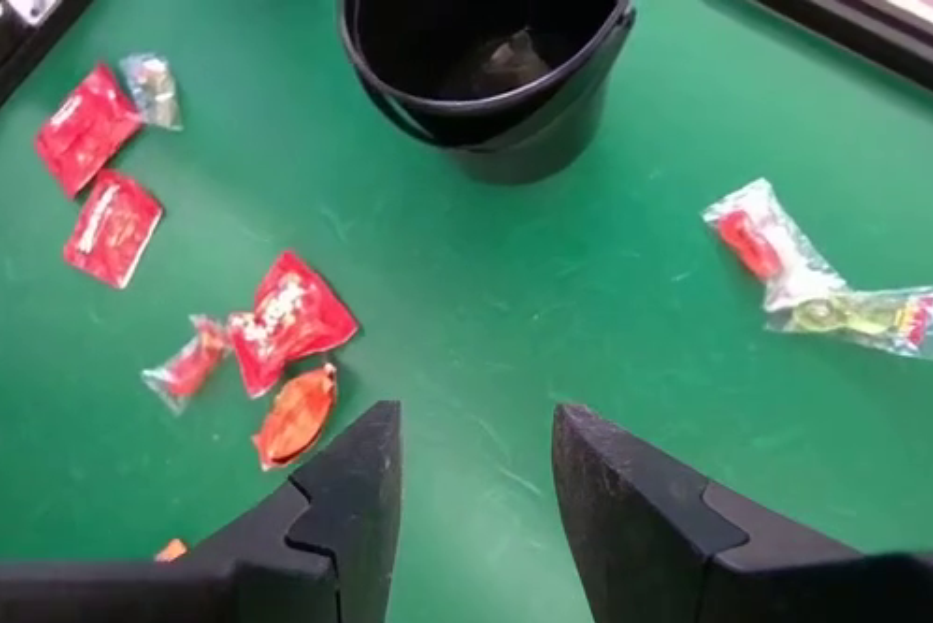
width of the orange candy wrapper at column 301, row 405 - 34 mm.
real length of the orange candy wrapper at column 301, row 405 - 76 mm.
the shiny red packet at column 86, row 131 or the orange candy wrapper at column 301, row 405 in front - The orange candy wrapper.
